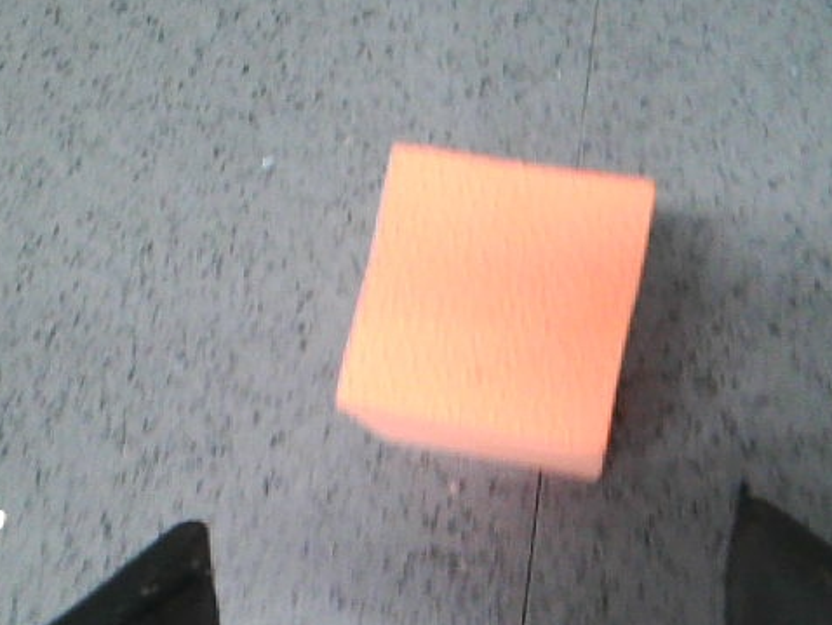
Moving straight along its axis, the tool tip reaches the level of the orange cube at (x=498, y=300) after 7.9 centimetres.
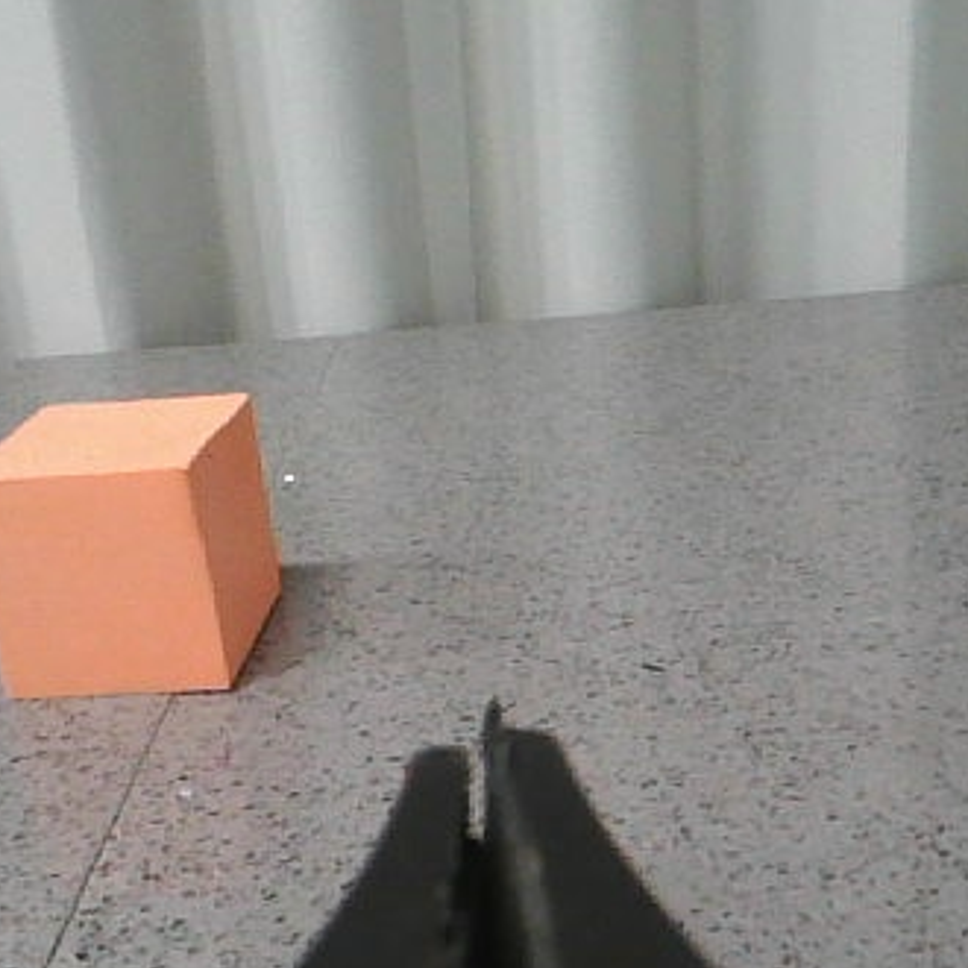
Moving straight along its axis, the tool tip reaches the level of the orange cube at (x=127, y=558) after 23.2 centimetres.
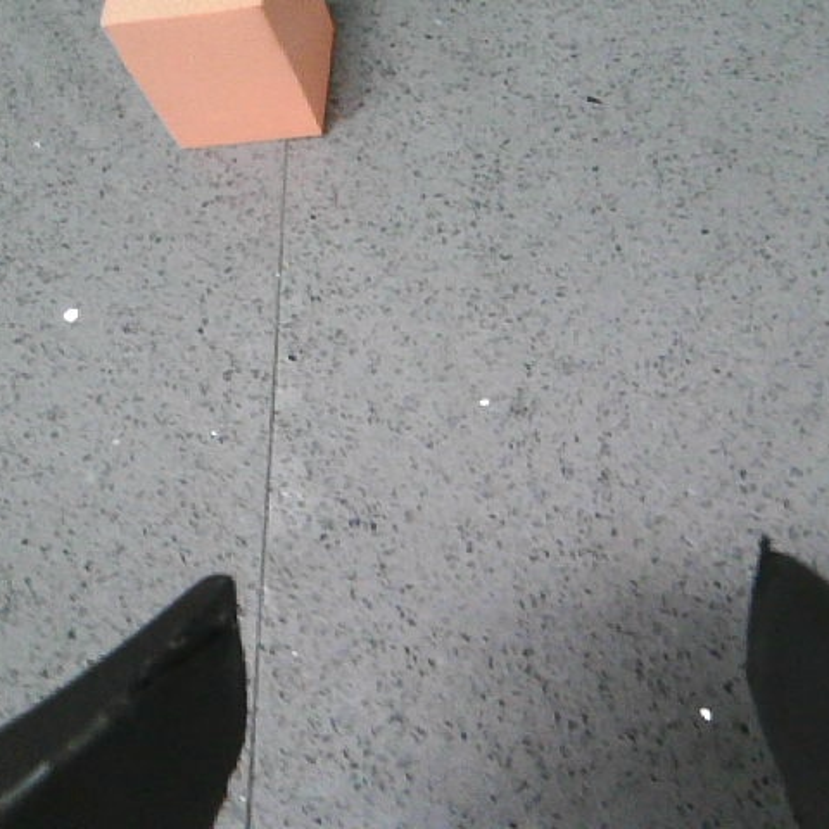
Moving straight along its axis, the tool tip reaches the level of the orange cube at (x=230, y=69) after 23.5 centimetres.
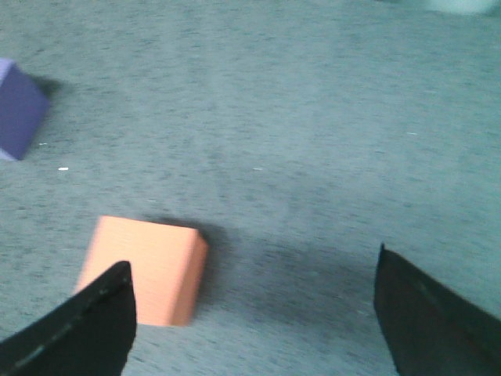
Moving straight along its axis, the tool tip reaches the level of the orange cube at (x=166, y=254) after 10.5 centimetres.
